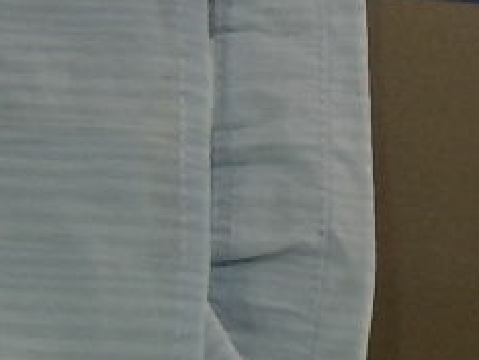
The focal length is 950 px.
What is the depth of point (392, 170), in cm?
24.4
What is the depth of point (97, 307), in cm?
24.1
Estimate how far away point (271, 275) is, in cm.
24.1
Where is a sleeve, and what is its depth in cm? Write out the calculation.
Location: (289, 142)
Endpoints: (212, 162), (370, 162)
Size in pixels = 370 - 212 = 158 px
Physical size ≈ 4.1 cm
Depth = focal length × physical size / size in pixels = 950 × 4.1 / 158 = 24.7 cm
